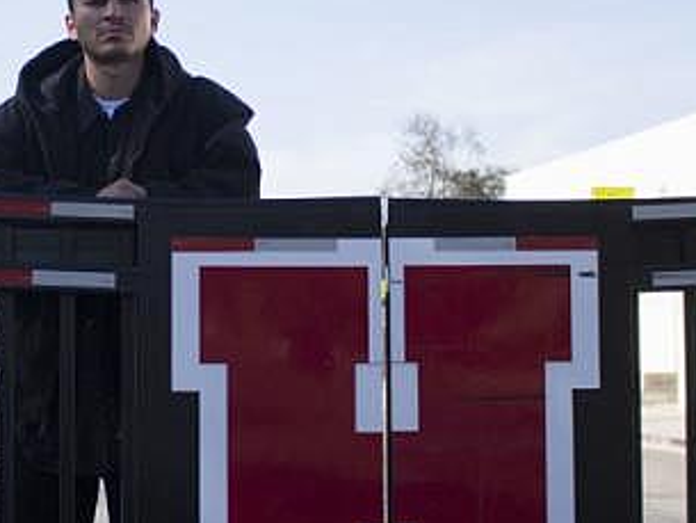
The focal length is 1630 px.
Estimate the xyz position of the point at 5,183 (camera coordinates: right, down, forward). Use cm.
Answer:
(-90, -20, 422)

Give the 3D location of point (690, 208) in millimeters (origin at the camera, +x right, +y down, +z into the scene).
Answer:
(809, -128, 4036)

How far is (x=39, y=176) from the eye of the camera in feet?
14.3

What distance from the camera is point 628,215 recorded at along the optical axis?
4.00 meters

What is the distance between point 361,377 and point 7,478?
90 centimetres

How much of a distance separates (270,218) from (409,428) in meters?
0.58

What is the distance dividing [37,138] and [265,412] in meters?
1.09

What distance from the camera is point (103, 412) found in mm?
4103

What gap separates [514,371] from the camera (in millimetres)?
3889

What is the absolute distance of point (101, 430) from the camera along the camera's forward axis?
162 inches

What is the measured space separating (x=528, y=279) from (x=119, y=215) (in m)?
0.97

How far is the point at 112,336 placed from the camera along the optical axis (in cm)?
410

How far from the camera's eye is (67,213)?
3.77 metres

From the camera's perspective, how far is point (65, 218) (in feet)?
12.4

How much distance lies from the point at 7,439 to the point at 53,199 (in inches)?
24.6

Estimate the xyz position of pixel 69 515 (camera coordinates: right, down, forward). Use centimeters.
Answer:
(-65, 60, 382)

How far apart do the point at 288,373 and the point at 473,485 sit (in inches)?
19.6

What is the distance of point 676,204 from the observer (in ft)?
13.4
